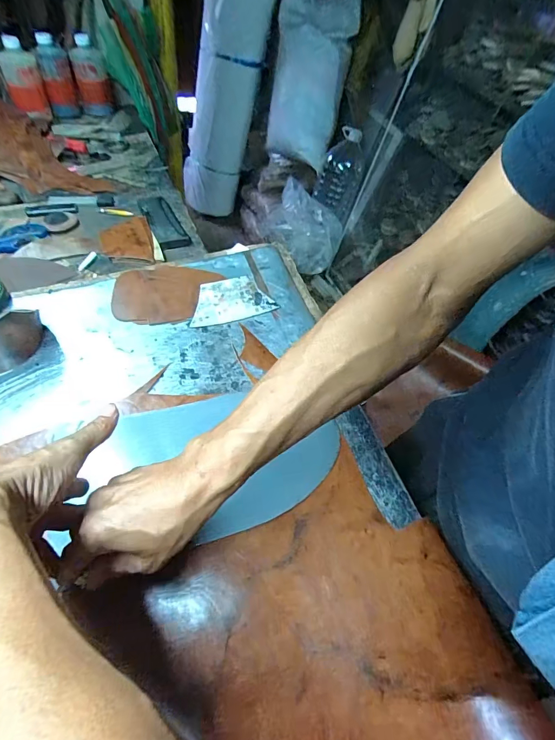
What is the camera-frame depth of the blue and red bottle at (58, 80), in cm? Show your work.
Edges: (44, 31), (70, 118)
Actual size across the line of sight: about 21.2 cm
Size in pixels = sqrt((70 - 44)^2 + (118 - 31)^2) = 91 px
Focal length: about 390 px
Depth = focal length * actual size / size in pixels = 390 * 21.2 / 91 = 90.9 cm
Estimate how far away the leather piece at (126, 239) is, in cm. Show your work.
Edges: (99, 239), (153, 239)
Actual size across the line of sight: about 9.0 cm
Size in pixels = 153 - 99 = 54 px
Depth = focal length * actual size / size in pixels = 390 * 9.0 / 54 = 65.0 cm
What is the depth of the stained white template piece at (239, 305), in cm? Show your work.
Edges: (189, 325), (279, 306)
Actual size across the line of sight: about 13.0 cm
Size in pixels = sqrt((279 - 189)^2 + (325 - 306)^2) = 92 px
Depth = focal length * actual size / size in pixels = 390 * 13.0 / 92 = 55.1 cm
